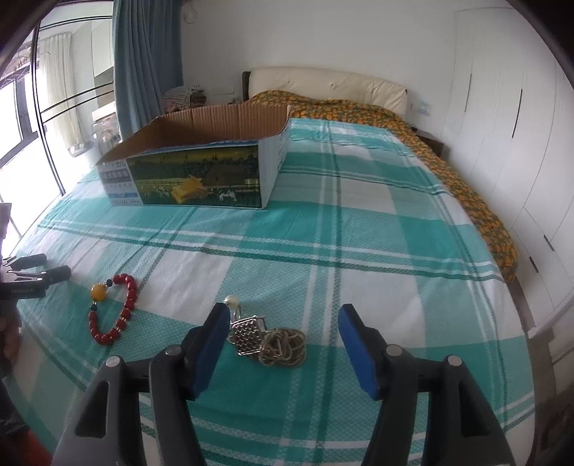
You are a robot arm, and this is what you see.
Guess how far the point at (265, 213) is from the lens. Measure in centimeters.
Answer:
It's 25.4 centimeters away.
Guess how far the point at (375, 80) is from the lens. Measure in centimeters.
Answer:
It's 162.4 centimeters away.
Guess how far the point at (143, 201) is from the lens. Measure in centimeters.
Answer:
It's 27.3 centimeters away.
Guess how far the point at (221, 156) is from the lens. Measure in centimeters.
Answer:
It's 21.3 centimeters away.
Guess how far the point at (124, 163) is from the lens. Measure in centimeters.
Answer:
It's 22.5 centimeters away.
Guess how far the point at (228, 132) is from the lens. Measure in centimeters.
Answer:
It's 37.6 centimeters away.
